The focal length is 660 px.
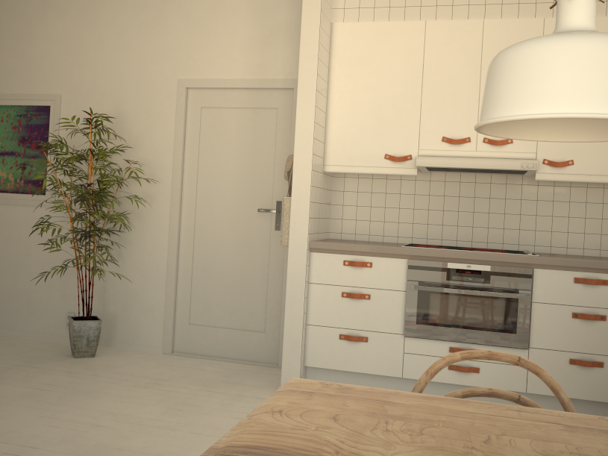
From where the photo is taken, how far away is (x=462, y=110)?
4016 mm

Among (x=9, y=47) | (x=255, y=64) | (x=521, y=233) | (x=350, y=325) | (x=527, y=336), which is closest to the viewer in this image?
(x=527, y=336)

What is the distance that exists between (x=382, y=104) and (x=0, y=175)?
10.2 ft

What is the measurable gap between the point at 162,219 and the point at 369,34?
2005 mm

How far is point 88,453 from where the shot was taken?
2893 millimetres

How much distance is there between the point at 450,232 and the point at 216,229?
1659 mm

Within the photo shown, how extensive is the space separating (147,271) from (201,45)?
5.61 ft

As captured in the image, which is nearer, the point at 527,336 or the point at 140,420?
the point at 140,420

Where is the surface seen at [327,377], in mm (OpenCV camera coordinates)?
(145, 910, 4065)

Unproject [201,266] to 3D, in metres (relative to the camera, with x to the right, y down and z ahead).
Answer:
(-0.75, 0.28, 4.85)

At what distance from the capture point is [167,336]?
487 centimetres

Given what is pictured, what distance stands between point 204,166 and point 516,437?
157 inches

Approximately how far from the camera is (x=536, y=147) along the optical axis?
392 cm

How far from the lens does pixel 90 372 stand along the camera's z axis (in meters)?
4.23

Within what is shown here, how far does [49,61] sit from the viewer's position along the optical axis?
16.8 ft

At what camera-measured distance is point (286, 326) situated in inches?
158

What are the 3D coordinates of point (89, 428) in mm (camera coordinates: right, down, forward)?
(-1035, 970, 3202)

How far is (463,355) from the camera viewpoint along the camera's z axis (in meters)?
1.44

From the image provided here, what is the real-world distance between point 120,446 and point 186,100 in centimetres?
267

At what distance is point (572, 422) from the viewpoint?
3.90 ft

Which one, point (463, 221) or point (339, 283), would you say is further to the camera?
point (463, 221)

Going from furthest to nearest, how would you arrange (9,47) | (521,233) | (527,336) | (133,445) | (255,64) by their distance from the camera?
(9,47) > (255,64) > (521,233) > (527,336) > (133,445)
